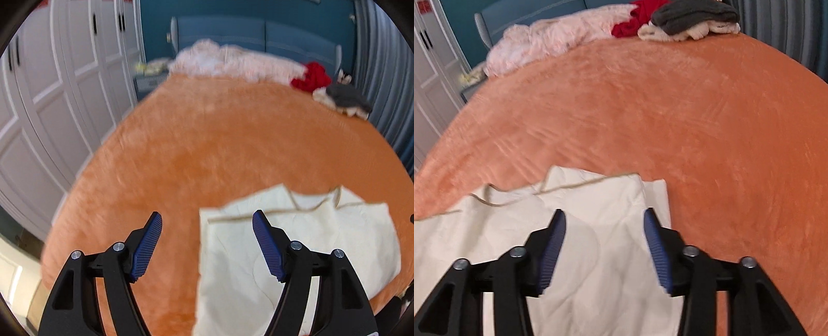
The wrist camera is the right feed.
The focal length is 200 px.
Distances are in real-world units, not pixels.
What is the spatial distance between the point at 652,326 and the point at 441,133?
192.8 cm

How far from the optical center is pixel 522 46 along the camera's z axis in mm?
1091

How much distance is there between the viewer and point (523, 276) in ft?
0.21

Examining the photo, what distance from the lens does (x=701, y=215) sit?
0.865 feet

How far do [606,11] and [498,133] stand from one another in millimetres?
1106

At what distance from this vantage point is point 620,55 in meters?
0.78

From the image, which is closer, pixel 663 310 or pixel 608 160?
pixel 663 310

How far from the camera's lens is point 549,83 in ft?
2.41

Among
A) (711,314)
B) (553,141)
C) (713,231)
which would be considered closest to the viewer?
(711,314)

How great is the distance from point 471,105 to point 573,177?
3.309ft

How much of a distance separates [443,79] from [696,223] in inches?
86.29

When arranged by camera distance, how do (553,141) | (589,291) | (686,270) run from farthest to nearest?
(553,141) → (589,291) → (686,270)

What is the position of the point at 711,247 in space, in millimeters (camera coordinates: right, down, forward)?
(117, 102, 229)

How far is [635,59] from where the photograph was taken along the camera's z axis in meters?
0.71

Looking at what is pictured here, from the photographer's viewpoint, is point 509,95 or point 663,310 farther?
point 509,95

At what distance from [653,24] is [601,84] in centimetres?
55.8

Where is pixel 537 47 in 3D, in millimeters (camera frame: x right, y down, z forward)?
(-530, -784, 1071)

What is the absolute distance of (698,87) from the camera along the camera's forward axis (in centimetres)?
48.9

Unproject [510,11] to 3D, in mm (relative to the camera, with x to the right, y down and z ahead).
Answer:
(-912, -1335, 1146)

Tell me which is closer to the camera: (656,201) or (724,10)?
(656,201)

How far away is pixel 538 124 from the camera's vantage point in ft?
1.74

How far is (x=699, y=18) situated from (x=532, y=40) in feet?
3.43

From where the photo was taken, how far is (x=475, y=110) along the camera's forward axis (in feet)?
2.63
